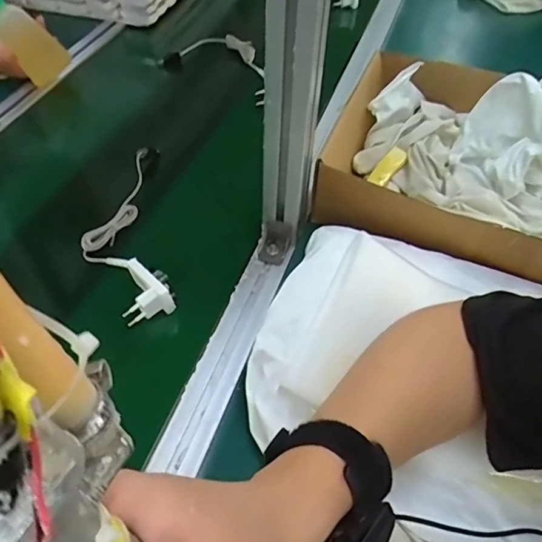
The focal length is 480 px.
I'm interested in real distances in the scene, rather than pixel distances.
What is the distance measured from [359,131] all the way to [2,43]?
520 mm

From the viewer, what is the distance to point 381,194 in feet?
1.598

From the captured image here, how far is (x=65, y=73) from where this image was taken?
74.6 cm

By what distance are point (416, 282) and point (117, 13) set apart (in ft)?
2.552

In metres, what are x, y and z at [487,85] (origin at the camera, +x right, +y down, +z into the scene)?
(0.279, -0.240, 0.625)

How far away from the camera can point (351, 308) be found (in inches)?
16.76

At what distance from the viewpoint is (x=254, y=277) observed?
0.521 m

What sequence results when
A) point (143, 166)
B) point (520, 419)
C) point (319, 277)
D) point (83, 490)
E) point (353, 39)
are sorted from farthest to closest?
point (353, 39) > point (143, 166) > point (319, 277) > point (520, 419) > point (83, 490)

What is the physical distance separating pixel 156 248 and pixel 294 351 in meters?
0.552

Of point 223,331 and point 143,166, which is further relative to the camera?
point 143,166

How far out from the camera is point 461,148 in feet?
1.954

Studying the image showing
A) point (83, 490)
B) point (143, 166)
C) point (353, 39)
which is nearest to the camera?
point (83, 490)

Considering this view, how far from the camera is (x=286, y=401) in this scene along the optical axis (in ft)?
1.277

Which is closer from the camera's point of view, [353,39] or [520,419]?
[520,419]

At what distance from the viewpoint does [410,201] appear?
1.548 ft

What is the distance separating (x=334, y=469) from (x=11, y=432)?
0.627 feet

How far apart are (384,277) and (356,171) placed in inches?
7.81

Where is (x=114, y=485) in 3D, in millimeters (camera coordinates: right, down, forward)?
(-61, 83, 188)

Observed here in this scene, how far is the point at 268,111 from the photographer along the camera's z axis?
42.3 centimetres

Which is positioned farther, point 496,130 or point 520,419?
point 496,130

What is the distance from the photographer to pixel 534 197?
20.32 inches

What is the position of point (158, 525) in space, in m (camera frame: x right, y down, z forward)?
(-0.042, 0.096, 0.182)

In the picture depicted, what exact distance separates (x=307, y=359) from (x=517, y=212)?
295mm
